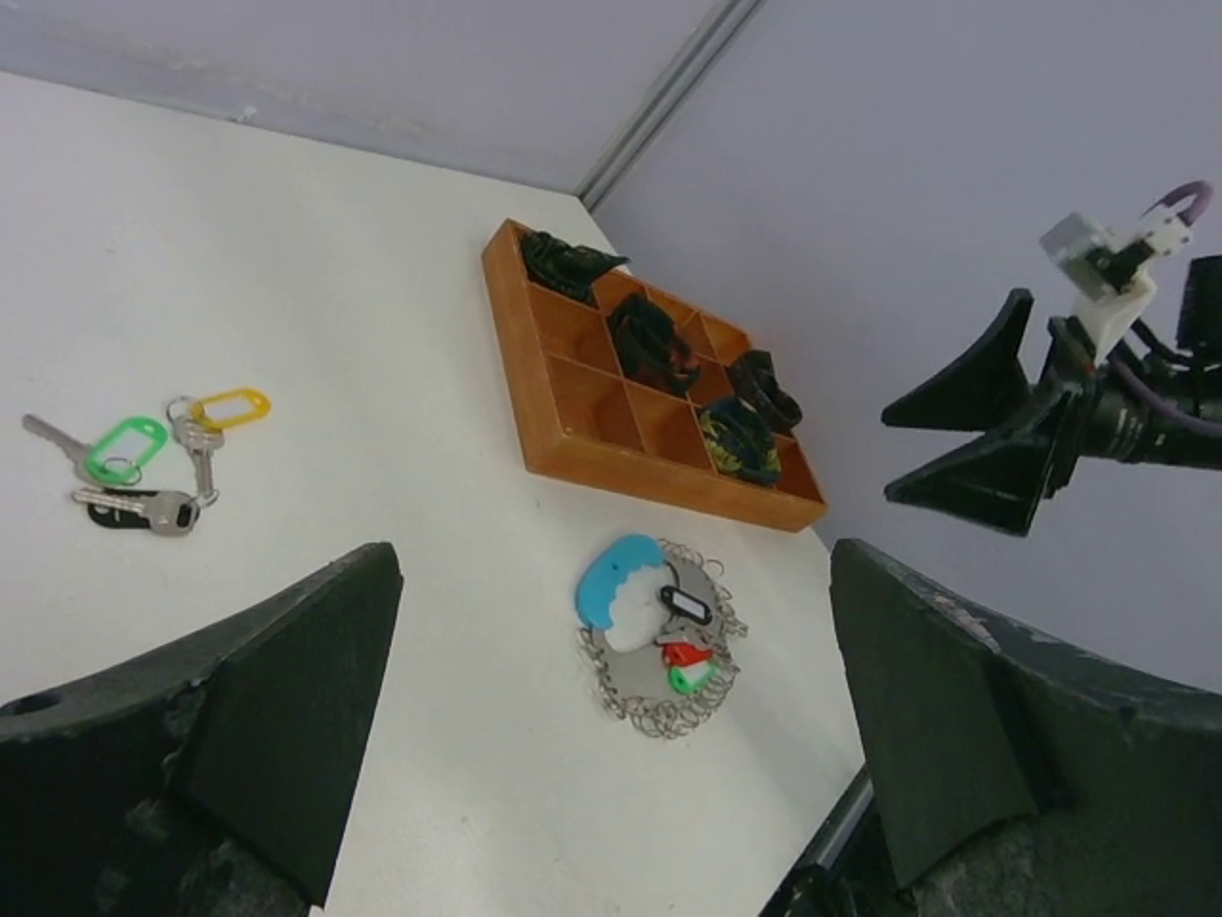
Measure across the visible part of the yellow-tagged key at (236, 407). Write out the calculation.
True span ≈ 4.4 cm
Edge pixels: (195, 419), (266, 399)
Span in the image = √((266 - 195)² + (419 - 399)²) = 74 px
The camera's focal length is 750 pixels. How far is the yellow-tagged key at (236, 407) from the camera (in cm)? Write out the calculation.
Depth = focal length · true span / span in the image = 750 · 4.4 / 74 = 44.6 cm
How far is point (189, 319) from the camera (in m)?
0.455
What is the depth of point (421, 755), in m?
0.387
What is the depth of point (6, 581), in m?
0.315
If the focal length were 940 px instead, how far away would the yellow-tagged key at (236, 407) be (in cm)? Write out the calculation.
Depth = focal length · true span / span in the image = 940 · 4.4 / 74 = 55.9 cm
